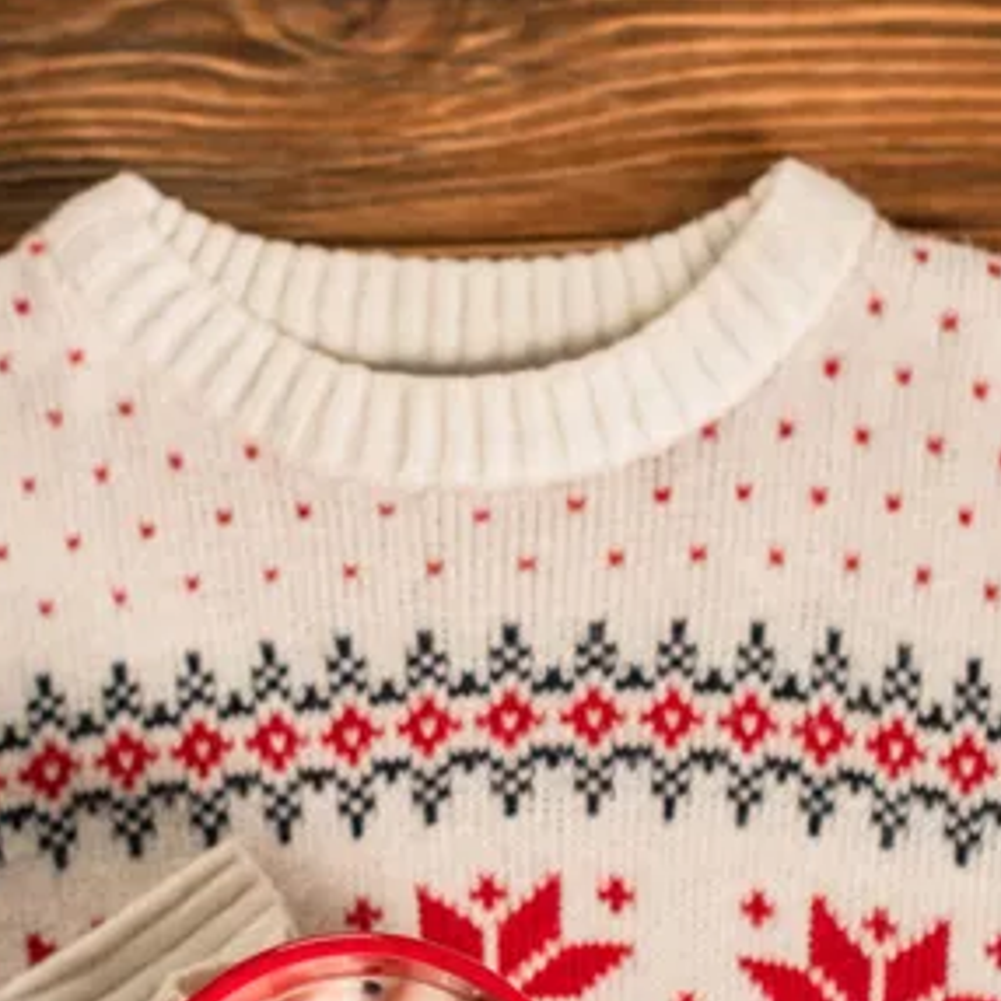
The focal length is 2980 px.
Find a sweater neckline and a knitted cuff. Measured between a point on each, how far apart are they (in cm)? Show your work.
Sweater neckline: at (460, 334), depth ~ 71.6 cm
Knitted cuff: at (124, 988), depth ~ 67.5 cm
Offset in the image plane ~ 17.1 cm
Depth offset = 71.6 - 67.5 = 4.1 cm
Total distance = sqrt(offset in the image plane**2 + depth offset**2) = sqrt(17.1**2 + 4.1**2) = 17.6 cm
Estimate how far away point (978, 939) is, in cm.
69.5
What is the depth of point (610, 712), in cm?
69.8
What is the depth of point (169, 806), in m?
0.70
